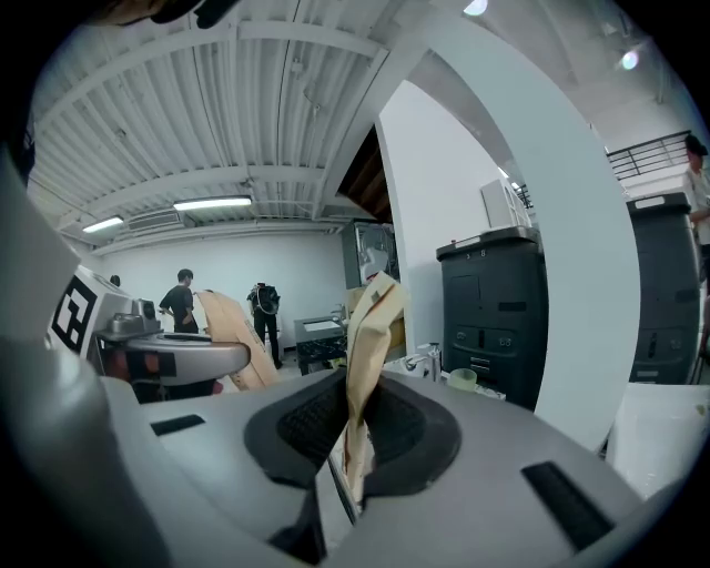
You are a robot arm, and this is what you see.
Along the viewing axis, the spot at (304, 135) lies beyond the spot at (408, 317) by 0.44 m.
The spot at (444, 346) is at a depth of 0.92 m.
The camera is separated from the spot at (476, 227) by 1.43 m.
